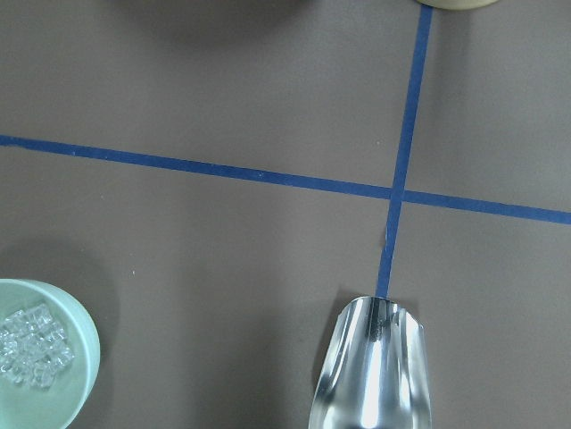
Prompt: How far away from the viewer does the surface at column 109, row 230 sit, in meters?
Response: The distance from the camera to the surface at column 109, row 230 is 0.371 m.

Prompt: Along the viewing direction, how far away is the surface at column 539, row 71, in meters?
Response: The surface at column 539, row 71 is at a depth of 0.340 m.

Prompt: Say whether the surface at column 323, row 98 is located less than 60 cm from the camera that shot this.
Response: yes

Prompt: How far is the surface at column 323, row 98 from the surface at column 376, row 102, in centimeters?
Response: The surface at column 323, row 98 and the surface at column 376, row 102 sit about 4.5 cm from each other.

